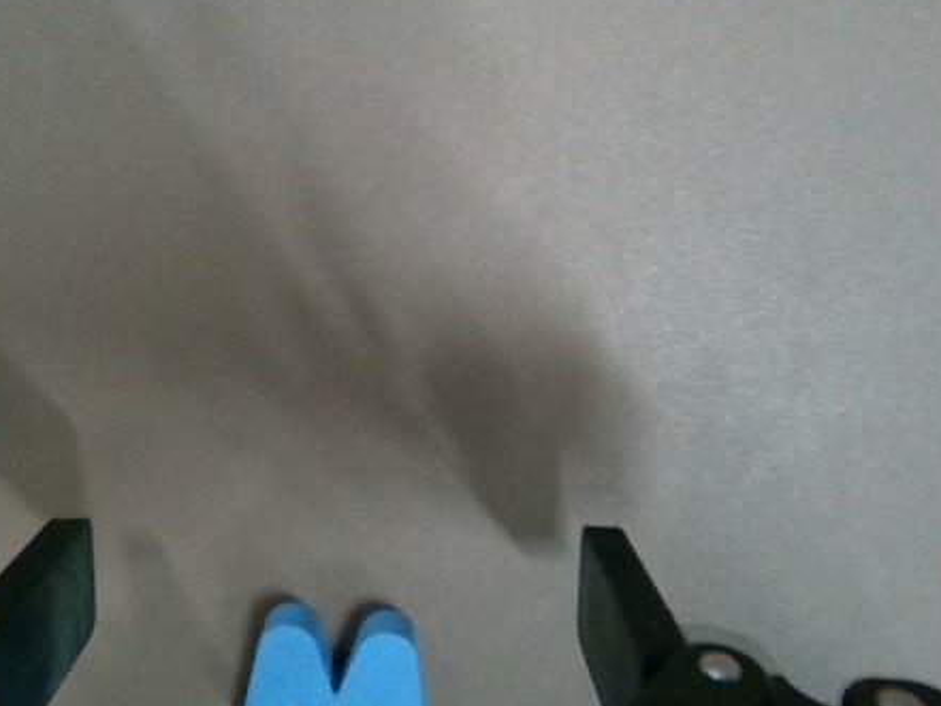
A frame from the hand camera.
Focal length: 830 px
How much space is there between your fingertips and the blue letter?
Roughly 2.4 cm.
